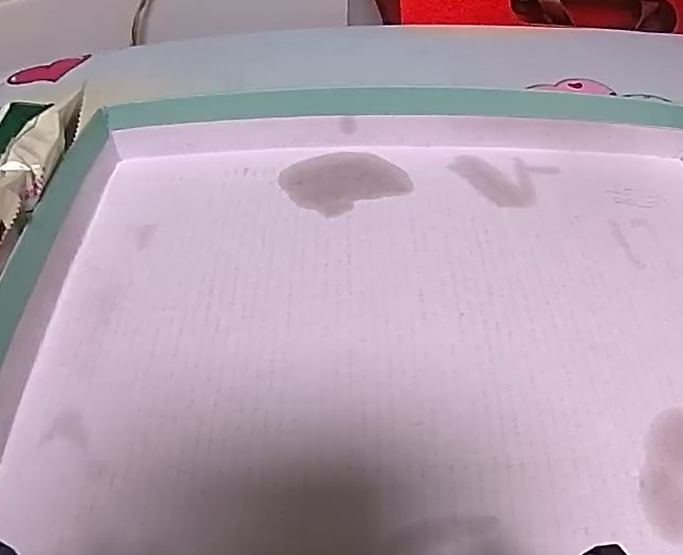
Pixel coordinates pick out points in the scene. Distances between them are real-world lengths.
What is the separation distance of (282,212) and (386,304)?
6.7 cm

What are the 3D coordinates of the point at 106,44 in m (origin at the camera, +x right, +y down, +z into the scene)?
(-0.171, -0.178, 0.446)

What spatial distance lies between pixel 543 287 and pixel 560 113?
0.104 metres

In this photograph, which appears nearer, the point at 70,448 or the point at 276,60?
the point at 70,448

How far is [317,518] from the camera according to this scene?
0.563 feet

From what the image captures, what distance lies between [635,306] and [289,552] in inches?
5.95

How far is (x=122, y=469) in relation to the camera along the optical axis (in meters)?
0.183

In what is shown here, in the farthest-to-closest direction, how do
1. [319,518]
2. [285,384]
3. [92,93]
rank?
[92,93]
[285,384]
[319,518]

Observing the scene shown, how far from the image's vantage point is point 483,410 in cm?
19.6

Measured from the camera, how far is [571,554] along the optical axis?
0.525 ft

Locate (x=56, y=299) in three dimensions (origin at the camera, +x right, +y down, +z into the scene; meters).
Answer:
(-0.109, 0.007, 0.234)

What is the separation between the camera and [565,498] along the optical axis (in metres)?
0.172

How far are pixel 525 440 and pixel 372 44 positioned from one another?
288 mm

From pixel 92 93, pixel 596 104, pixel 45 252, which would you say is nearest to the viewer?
pixel 45 252

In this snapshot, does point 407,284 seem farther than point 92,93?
No

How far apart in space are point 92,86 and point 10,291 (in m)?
0.199

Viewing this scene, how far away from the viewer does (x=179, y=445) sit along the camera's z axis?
189 mm

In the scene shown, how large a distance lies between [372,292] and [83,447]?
0.367 ft

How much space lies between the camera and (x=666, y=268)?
0.241 metres

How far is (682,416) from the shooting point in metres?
0.190

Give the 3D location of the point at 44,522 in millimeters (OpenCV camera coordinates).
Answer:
(-87, 71, 170)

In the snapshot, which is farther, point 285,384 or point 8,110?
point 8,110

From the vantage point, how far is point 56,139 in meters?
0.244
